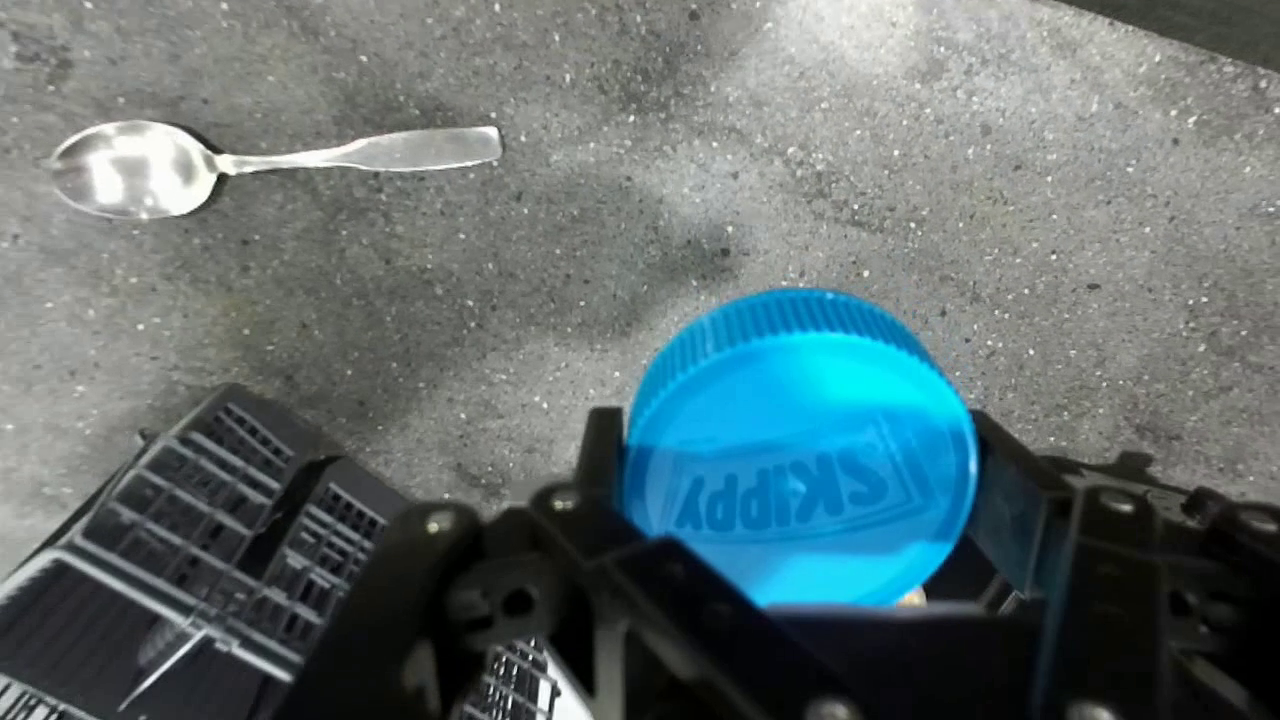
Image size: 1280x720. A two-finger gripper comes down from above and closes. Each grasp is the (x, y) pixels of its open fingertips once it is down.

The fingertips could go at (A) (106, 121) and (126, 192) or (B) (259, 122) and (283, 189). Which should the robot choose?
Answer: B

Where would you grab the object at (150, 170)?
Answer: [[270, 121], [286, 190]]

